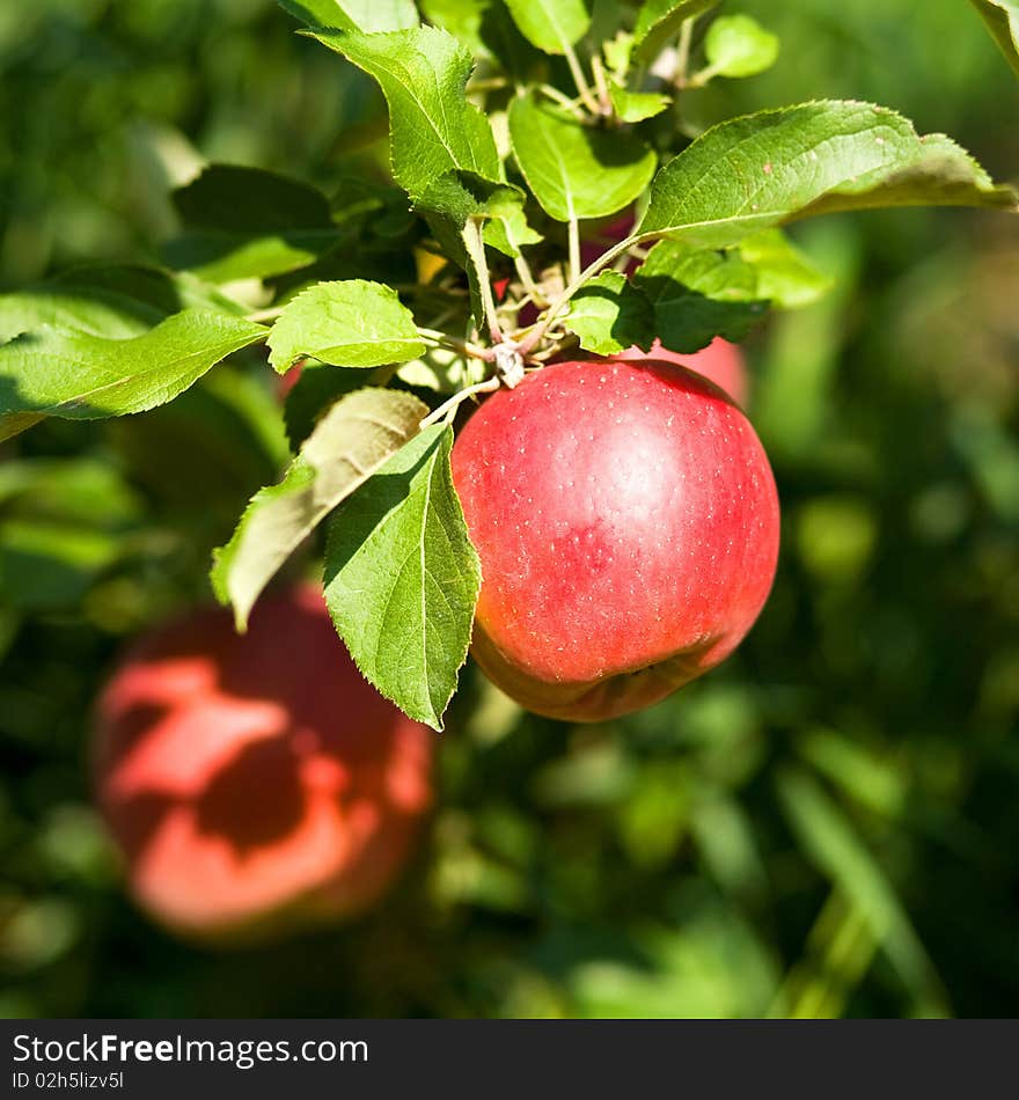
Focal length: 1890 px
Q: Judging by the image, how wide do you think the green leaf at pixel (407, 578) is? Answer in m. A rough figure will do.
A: 0.03 meters.
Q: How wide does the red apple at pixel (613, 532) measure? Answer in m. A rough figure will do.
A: 0.08 meters.
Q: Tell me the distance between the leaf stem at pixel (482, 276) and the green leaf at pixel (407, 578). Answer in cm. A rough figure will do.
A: 7 centimeters.
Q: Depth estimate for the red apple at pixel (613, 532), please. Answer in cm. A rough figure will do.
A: 40 centimeters.
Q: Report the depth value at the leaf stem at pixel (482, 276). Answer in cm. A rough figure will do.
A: 40 centimeters.
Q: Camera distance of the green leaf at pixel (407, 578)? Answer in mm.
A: 397 millimeters.
